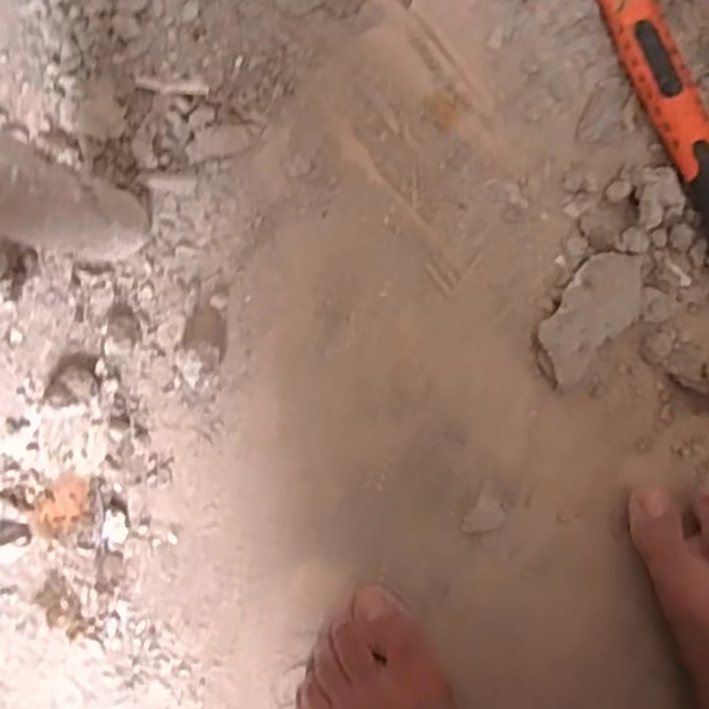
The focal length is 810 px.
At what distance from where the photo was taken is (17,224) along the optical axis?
345mm

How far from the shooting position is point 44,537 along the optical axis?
534 mm

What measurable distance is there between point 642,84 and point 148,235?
0.318m

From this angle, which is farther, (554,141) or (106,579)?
(106,579)

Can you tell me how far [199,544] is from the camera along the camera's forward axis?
52.6 cm

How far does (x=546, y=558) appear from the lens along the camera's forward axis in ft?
1.669

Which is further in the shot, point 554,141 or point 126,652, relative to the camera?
point 126,652

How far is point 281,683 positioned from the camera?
529mm

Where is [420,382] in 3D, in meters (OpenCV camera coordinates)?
(0.041, 0.013, 0.502)

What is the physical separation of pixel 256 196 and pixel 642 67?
9.74 inches

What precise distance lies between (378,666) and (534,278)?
0.244m

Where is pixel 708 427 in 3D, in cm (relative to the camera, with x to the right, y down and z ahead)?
(21.3, 4.0, 49.0)

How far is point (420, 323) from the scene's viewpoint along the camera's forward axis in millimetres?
499

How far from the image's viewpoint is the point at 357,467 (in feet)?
1.675

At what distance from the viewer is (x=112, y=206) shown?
439 mm

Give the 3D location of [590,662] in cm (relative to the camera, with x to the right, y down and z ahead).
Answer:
(14.4, 18.1, 51.9)

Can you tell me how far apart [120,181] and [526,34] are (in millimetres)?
271

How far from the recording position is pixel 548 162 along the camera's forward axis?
1.588ft

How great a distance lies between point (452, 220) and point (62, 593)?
33.7cm

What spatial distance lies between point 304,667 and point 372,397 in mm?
168

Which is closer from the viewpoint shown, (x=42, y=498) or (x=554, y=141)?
(x=554, y=141)
